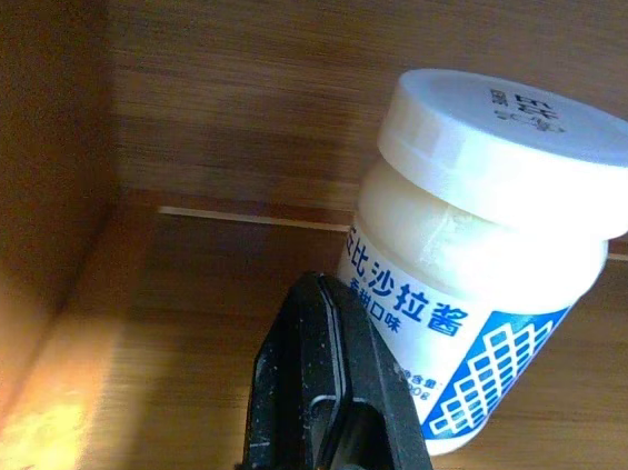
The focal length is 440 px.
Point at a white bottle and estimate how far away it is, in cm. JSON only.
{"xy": [499, 192], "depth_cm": 7.7}
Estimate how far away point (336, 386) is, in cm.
7.0
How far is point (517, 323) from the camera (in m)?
0.09
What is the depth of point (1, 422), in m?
0.13
